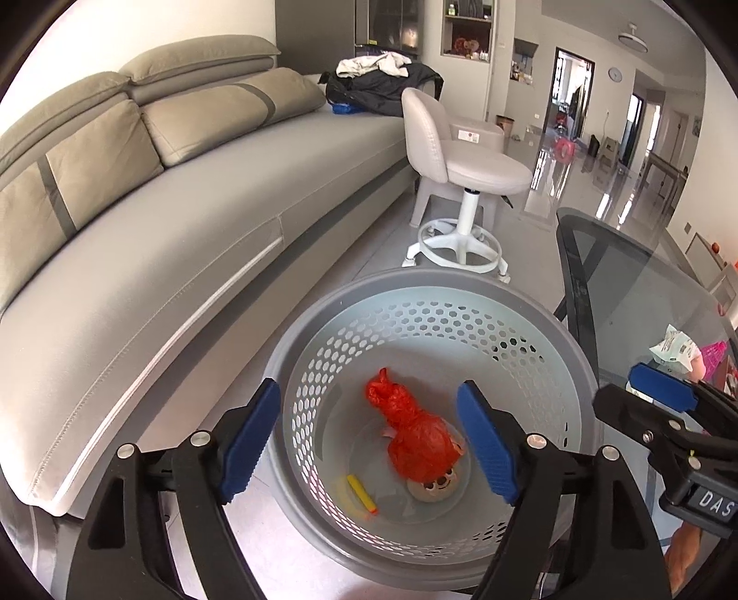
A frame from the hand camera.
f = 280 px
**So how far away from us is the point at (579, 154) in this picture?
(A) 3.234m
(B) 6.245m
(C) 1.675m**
(A)

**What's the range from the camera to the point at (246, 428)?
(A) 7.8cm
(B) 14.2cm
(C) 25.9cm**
(A)

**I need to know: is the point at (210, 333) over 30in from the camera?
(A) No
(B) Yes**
(A)

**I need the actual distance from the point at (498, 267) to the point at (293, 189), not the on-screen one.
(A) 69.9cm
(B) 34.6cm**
(A)

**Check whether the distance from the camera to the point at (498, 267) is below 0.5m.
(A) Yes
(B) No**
(B)

